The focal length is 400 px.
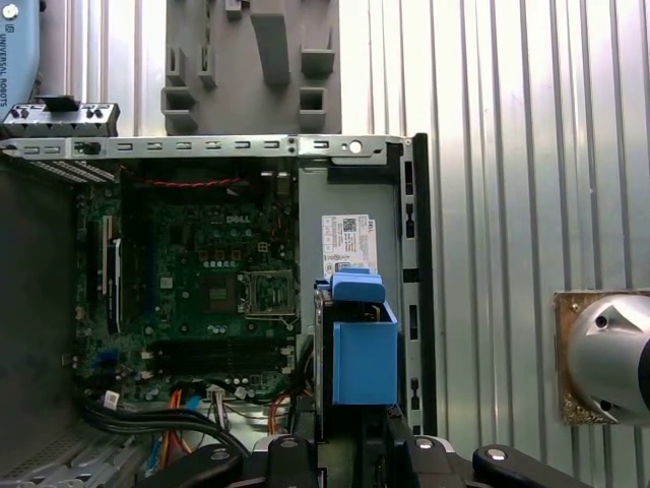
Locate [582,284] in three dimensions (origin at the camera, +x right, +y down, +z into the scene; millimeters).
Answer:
(315, 44, 486)

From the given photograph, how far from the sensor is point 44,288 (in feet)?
1.272

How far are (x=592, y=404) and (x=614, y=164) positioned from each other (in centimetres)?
29.1

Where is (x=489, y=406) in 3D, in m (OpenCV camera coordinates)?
(0.196, 0.188, 0.477)

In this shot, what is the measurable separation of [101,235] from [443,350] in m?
0.414

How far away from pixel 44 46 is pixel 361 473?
22.69 inches

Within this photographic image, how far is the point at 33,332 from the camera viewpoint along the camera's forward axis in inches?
14.61

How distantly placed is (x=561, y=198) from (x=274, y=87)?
1.226 feet

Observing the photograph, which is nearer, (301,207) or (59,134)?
(301,207)

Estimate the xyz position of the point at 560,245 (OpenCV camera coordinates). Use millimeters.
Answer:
(287, -4, 487)

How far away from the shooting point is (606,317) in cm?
45.1

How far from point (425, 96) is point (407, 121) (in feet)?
0.128

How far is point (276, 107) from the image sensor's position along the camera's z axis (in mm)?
475

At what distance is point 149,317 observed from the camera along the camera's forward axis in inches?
17.52

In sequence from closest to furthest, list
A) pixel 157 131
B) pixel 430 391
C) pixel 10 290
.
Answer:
pixel 430 391 → pixel 10 290 → pixel 157 131

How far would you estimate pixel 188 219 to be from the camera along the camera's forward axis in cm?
45.4

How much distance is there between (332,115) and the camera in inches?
18.88

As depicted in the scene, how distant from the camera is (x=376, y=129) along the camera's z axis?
48.4 cm

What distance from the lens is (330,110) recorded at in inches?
18.89

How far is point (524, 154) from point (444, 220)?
0.131m

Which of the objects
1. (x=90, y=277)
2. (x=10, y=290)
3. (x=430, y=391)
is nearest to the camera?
(x=430, y=391)

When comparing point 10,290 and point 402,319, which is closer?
point 402,319

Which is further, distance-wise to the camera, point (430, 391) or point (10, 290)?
point (10, 290)
